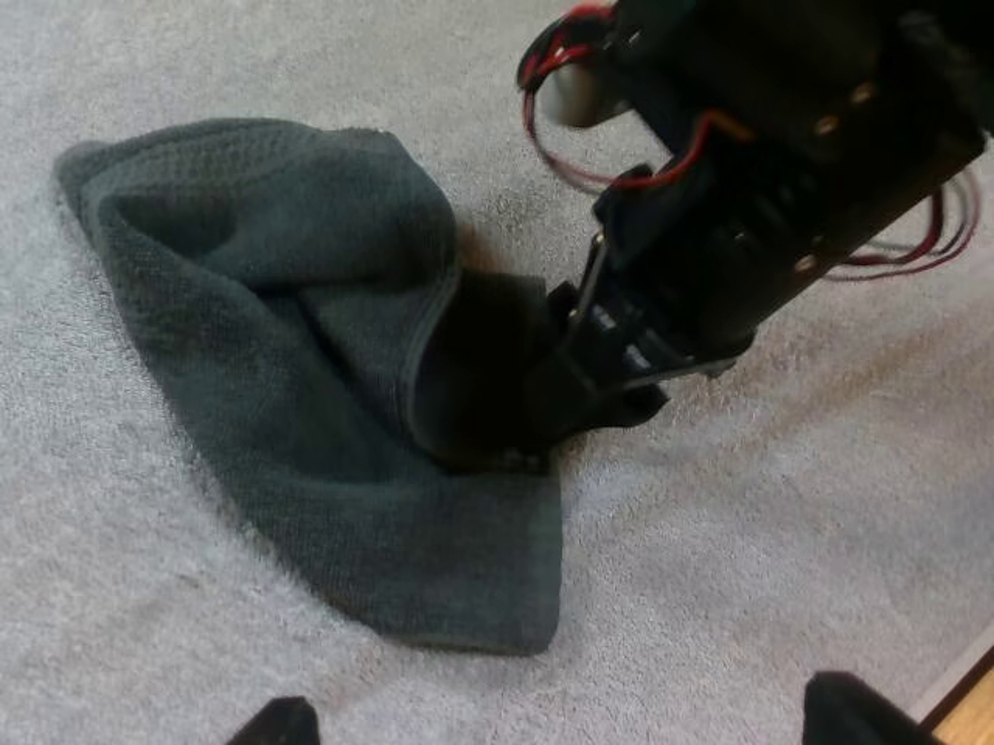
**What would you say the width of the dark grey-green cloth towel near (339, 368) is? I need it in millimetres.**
159

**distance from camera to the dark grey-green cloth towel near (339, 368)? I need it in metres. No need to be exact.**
0.38

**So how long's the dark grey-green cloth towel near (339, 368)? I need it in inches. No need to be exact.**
10

